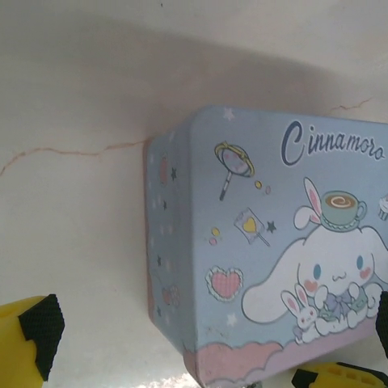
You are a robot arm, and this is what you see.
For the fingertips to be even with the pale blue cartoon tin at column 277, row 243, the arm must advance 2 inches.
